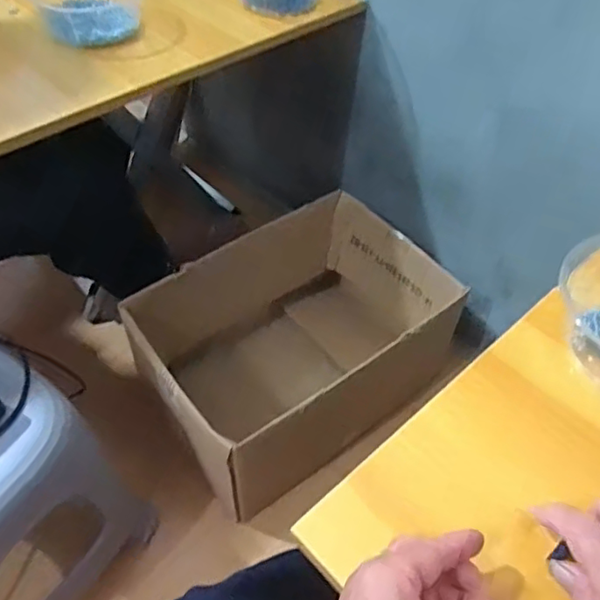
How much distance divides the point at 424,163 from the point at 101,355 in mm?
618

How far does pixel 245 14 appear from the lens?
78.9 cm

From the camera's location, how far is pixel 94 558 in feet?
2.30

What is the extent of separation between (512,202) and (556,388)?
0.45 m

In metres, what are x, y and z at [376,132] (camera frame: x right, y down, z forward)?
(0.122, -0.267, 0.951)

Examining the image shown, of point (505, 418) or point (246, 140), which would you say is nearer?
point (505, 418)

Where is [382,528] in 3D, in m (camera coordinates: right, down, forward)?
(0.049, 0.135, 0.352)

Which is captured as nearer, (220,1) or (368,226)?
(220,1)

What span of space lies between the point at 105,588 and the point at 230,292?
17.03 inches

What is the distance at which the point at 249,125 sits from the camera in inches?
51.00

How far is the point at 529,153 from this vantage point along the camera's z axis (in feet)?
2.51

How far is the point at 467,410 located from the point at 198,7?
26.34 inches

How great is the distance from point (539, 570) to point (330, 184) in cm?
80.0

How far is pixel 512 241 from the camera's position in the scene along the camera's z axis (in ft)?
2.72

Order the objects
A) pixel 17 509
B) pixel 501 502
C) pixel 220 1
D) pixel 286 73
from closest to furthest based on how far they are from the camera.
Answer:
pixel 501 502 < pixel 17 509 < pixel 220 1 < pixel 286 73

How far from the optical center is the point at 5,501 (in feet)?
1.87

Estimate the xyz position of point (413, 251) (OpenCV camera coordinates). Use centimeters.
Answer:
(17.4, -7.5, 92.0)

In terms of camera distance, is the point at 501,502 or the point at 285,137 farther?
the point at 285,137

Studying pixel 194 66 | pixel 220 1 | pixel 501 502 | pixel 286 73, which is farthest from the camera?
pixel 286 73

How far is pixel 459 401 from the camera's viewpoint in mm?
408

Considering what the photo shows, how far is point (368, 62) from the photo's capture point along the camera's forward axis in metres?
0.89

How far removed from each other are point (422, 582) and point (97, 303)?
0.86 meters

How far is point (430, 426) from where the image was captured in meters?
0.40
